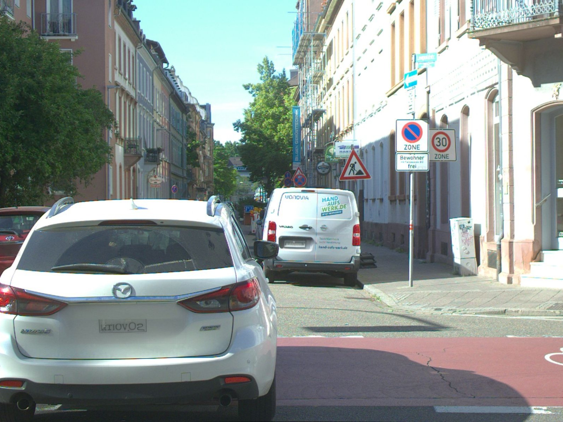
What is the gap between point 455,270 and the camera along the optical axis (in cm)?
2551

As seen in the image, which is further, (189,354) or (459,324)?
(459,324)

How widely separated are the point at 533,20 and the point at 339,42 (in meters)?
45.9

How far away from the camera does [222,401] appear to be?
671 centimetres

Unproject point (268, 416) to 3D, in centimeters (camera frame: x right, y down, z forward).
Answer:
(-8, 125, 736)

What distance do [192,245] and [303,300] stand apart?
40.8 ft

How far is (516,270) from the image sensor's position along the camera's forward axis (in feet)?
68.7

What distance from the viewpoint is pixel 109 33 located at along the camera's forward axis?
58514mm

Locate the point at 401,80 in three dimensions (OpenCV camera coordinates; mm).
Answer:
(3878, -4187, 38970)

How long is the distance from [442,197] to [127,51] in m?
38.6

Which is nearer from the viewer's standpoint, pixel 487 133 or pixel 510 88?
pixel 510 88

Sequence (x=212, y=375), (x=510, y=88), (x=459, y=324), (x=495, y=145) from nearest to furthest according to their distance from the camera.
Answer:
1. (x=212, y=375)
2. (x=459, y=324)
3. (x=510, y=88)
4. (x=495, y=145)

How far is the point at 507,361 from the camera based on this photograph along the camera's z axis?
35.0ft

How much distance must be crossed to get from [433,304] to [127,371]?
12.5 meters

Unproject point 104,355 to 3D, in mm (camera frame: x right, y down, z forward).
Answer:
(-979, 794, 6692)

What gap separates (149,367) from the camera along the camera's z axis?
22.0 ft

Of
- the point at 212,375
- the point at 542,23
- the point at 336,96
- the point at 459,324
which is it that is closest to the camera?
the point at 212,375

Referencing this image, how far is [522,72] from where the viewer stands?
20.6 meters

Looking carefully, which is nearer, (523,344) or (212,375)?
(212,375)

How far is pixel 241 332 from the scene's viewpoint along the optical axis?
6771 mm

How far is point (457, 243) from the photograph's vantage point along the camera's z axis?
27544 mm

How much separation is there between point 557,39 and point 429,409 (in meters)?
12.7

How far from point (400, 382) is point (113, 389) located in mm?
3593
